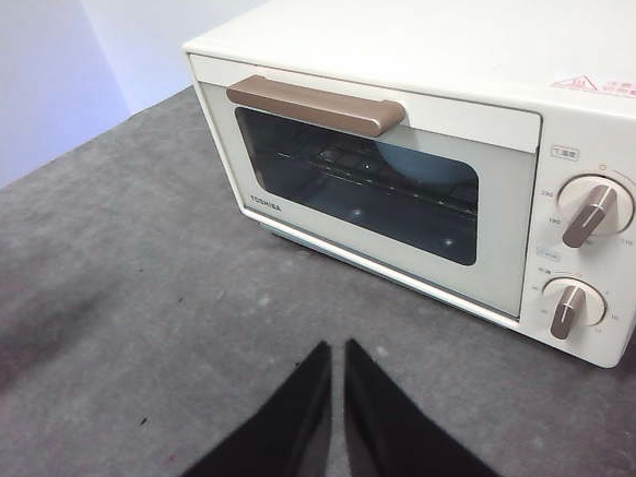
The additional distance from the camera to the spot at (431, 317), beyond the spot at (271, 64), is 2.5 in.
Looking through the camera, the spot at (425, 66) is about 11.4 in away.
Compared with the spot at (389, 50), the spot at (16, 270) is farther from the lens by 9.8 in.
In this image, the depth of the spot at (433, 22) is roughly 13.4 in.
